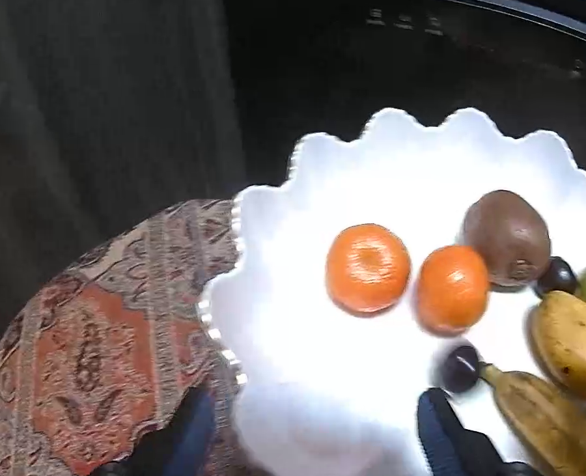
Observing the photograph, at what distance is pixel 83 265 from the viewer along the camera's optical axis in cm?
27.9

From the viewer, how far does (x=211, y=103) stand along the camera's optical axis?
48.9 cm

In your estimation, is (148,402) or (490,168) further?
(490,168)

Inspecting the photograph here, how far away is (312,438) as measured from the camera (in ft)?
0.500

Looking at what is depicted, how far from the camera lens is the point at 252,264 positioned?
19.6 centimetres

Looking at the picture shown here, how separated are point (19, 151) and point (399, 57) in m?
0.355

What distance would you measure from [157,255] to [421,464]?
21.9 cm

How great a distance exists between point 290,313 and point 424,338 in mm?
77

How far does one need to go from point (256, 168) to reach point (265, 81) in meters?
0.136

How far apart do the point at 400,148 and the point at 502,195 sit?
77 mm

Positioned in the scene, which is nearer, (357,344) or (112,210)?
(357,344)

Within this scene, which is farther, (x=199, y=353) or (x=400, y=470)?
(x=199, y=353)

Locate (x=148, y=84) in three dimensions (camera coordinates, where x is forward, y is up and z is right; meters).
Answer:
(0.398, 0.171, -0.158)

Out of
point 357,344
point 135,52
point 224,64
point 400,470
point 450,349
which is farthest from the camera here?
point 224,64

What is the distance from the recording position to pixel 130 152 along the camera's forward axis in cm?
40.8

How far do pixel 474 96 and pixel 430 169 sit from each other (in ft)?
0.469

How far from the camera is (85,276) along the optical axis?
270 millimetres

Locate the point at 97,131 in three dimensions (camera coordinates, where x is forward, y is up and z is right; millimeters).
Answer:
(359, 112, -194)

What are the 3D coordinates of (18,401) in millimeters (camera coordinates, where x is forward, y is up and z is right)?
(199, -98, -181)

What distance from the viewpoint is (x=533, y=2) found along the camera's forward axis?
254 mm

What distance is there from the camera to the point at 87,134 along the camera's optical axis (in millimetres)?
348

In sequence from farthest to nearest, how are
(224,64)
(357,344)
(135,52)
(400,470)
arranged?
(224,64) > (135,52) > (357,344) > (400,470)

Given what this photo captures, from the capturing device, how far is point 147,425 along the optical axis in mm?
190
